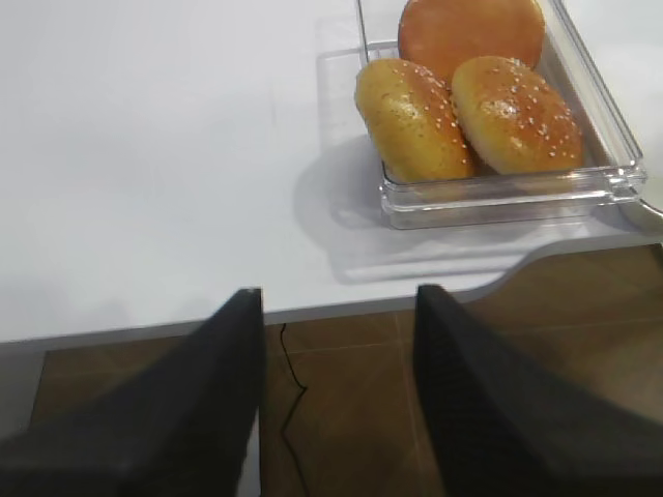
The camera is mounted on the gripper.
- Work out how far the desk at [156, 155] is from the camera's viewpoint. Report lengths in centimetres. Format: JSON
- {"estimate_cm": 35.8}
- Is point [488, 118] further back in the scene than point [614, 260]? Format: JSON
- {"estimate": false}
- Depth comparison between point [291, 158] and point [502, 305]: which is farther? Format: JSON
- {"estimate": "point [502, 305]"}
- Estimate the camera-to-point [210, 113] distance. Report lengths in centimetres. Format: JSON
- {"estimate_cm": 38.1}
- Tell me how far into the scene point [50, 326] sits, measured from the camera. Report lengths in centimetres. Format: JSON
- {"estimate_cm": 29.1}
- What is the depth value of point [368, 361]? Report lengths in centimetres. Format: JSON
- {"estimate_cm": 106.7}
